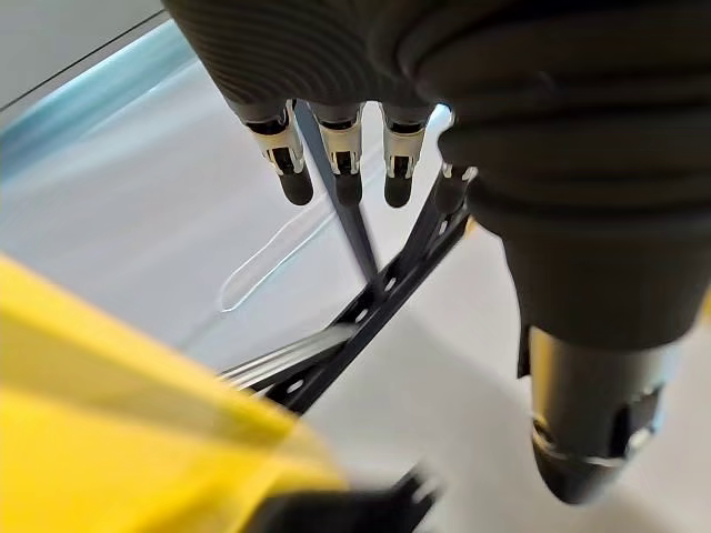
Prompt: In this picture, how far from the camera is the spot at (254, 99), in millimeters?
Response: About 93 millimeters from the camera.

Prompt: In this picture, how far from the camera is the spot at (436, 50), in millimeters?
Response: About 58 millimeters from the camera.

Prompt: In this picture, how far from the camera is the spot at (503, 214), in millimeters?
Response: About 67 millimeters from the camera.

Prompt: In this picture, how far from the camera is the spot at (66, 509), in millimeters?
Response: About 129 millimeters from the camera.

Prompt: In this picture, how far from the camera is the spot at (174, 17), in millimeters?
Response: About 74 millimeters from the camera.

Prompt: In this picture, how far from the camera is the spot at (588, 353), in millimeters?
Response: About 75 millimeters from the camera.

